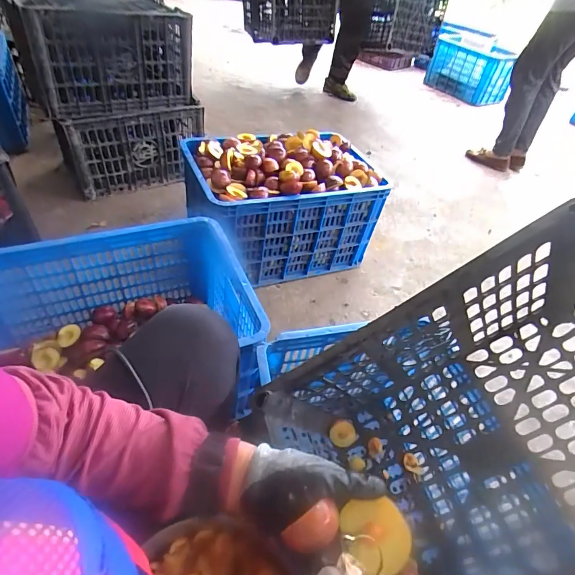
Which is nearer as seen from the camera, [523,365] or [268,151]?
[523,365]

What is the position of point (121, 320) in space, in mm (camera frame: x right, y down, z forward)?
(-400, 81, 908)

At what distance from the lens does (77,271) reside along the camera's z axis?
2.652 ft

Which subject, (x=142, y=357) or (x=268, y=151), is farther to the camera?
(x=268, y=151)

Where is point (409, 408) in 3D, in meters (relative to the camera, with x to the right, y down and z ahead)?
(0.215, 0.216, 0.681)

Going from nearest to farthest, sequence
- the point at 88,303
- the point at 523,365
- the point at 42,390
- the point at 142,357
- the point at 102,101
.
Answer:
the point at 42,390
the point at 142,357
the point at 523,365
the point at 88,303
the point at 102,101

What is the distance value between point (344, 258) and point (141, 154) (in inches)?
33.95

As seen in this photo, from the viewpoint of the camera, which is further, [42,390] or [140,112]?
[140,112]

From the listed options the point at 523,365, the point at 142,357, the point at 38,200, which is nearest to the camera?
the point at 142,357

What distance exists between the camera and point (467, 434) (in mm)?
635

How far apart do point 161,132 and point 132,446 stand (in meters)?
1.253

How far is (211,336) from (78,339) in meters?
0.506

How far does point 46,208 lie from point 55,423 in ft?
3.819

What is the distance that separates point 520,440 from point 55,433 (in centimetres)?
63.2

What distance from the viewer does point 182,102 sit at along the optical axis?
4.270ft

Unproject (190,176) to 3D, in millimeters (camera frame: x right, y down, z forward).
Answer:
(-262, -297, 1021)

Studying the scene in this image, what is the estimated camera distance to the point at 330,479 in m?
0.333

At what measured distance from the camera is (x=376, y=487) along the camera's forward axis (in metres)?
0.333

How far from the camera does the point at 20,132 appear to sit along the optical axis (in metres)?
1.481

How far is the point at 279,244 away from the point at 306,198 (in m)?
0.174

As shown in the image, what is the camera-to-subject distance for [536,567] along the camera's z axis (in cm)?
52.0

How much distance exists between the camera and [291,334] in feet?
2.232

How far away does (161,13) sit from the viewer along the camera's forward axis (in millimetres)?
1120
